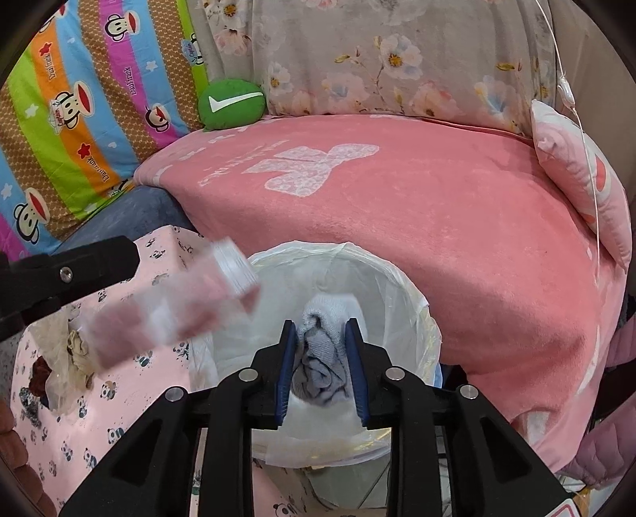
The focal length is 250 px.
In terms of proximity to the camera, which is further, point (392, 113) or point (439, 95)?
point (392, 113)

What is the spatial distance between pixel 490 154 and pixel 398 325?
0.490 m

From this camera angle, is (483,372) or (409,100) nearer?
(483,372)

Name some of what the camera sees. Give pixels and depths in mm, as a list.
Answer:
- grey sock (323, 350): 119 mm

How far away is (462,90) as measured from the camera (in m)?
0.528

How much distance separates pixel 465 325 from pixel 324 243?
21.0 centimetres

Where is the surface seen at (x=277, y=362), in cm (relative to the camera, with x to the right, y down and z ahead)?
(-1.6, 3.6, 8.8)

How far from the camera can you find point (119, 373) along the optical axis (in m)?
0.219

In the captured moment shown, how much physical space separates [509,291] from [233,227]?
48.1 cm

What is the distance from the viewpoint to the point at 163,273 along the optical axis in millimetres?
353

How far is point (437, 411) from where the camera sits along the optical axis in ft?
0.207

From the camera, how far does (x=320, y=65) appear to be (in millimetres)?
735

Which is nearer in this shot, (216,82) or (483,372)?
(483,372)

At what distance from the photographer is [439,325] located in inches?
11.11

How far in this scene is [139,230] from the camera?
644 millimetres

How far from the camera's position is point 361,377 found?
8.3 cm

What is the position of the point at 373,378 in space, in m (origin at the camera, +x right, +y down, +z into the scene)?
(0.019, 0.039, 0.079)

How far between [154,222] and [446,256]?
0.833 m
